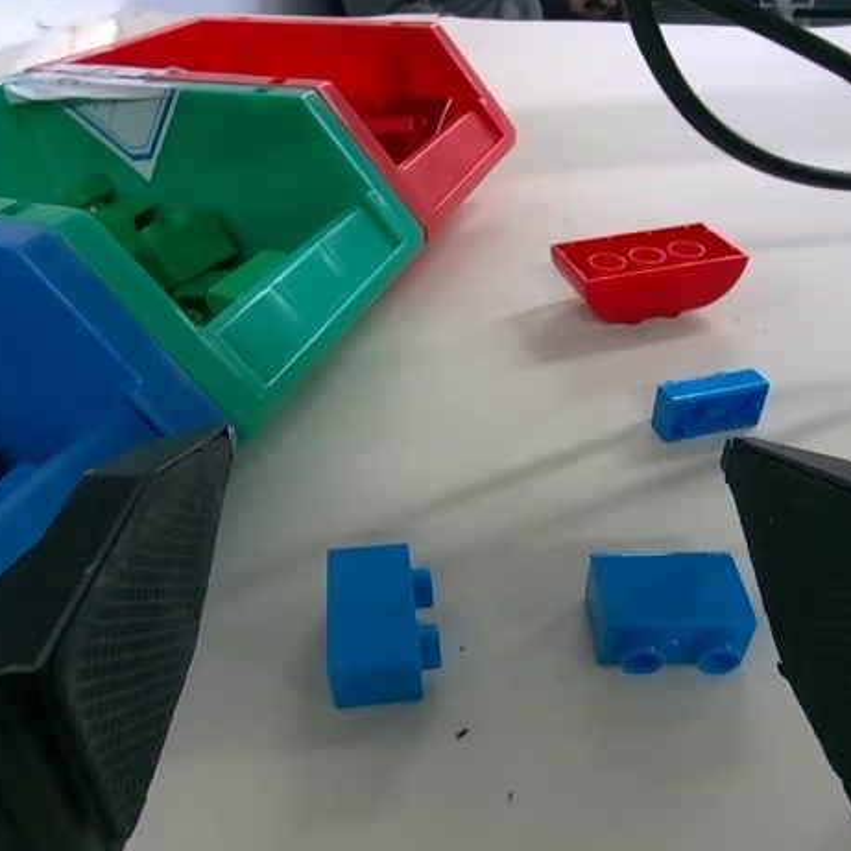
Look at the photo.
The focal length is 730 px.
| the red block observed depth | 250mm |
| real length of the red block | 61mm |
